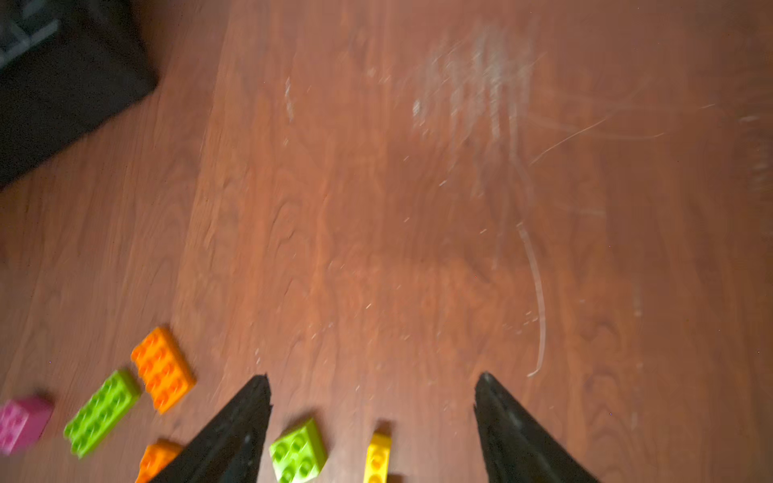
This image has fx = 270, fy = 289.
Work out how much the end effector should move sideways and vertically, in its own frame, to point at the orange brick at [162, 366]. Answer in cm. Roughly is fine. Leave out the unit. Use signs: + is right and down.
-20, 12
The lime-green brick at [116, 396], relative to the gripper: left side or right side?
left
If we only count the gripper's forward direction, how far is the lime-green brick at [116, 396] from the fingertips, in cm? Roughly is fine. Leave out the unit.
10
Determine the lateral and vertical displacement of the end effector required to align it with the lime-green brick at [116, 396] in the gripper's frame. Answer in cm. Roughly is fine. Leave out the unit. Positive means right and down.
-24, 15
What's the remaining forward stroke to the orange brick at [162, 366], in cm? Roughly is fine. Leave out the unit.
11
